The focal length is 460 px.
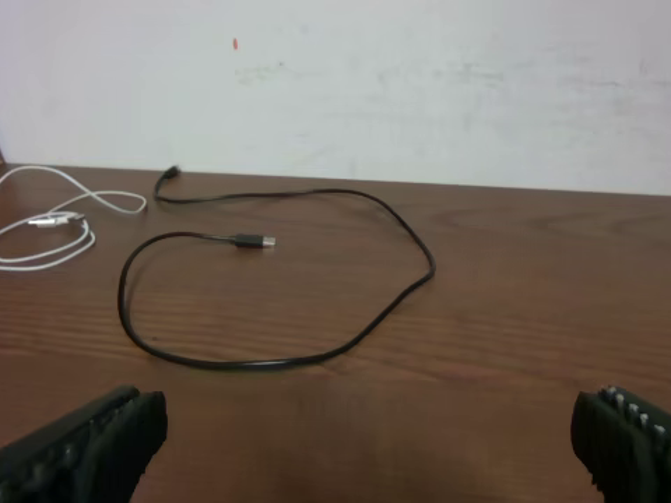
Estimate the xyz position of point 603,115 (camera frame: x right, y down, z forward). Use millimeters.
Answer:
(330, -168, 531)

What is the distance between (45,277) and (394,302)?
317 millimetres

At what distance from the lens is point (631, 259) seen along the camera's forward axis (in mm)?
445

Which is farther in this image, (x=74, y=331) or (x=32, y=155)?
(x=32, y=155)

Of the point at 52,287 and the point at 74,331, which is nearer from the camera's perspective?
the point at 74,331

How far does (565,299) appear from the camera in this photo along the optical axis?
390mm

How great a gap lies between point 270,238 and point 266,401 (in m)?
0.214

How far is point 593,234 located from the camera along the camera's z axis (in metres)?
0.488

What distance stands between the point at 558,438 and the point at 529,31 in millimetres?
441

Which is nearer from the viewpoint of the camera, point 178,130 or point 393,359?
point 393,359

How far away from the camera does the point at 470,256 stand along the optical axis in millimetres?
451

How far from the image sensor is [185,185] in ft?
1.991

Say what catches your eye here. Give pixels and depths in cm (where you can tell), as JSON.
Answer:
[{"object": "pale wall", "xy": [481, 84], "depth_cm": 53.5}, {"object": "white cable", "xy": [34, 229]}]

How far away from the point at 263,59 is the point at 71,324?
0.366 metres

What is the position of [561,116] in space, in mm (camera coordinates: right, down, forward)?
(280, -167, 540)

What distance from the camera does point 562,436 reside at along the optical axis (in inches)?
10.67

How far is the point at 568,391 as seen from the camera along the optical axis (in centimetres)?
30.1

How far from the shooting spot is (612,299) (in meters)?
0.387
